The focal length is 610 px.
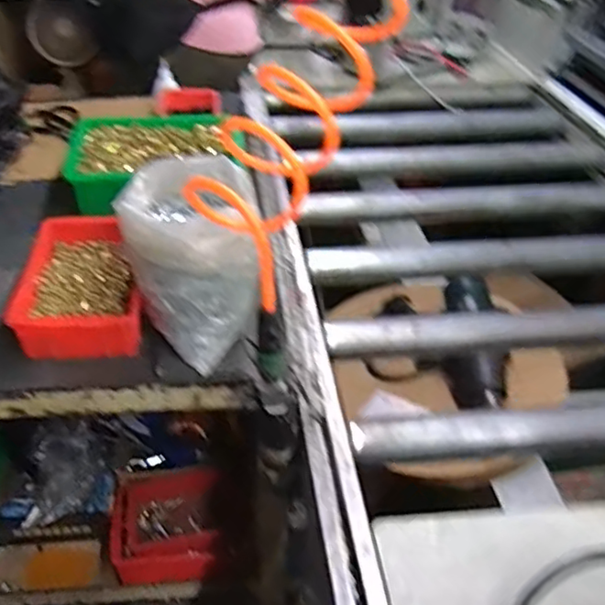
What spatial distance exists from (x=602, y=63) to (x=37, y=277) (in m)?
1.203

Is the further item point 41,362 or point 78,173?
point 78,173

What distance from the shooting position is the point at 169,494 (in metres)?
0.930

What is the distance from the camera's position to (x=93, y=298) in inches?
27.23

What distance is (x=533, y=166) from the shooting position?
3.783 feet

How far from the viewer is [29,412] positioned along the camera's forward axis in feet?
2.013

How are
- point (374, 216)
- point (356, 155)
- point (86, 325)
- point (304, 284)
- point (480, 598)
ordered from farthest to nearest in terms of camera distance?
1. point (356, 155)
2. point (374, 216)
3. point (304, 284)
4. point (86, 325)
5. point (480, 598)

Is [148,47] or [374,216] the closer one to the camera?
[374,216]

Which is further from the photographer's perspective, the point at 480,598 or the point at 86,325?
the point at 86,325

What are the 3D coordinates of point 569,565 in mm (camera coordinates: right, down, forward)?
(195, 195, 476)

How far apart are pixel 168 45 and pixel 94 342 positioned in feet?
2.971

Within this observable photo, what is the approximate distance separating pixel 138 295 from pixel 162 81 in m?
0.617

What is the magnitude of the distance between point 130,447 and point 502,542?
0.695 m

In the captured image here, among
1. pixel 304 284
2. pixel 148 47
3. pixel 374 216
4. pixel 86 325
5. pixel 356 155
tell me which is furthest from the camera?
pixel 148 47

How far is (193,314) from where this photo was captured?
2.070 feet

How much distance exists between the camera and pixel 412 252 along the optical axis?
0.902 metres

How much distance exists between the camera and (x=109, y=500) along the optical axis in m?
0.912

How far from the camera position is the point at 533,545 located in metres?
0.522

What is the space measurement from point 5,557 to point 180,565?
0.933ft

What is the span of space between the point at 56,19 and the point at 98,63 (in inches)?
8.45

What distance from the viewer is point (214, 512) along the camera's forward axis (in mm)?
859

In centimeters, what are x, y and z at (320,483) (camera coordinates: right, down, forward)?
(1.4, 16.4, 55.9)

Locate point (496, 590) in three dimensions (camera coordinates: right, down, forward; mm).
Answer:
(147, 223, 492)
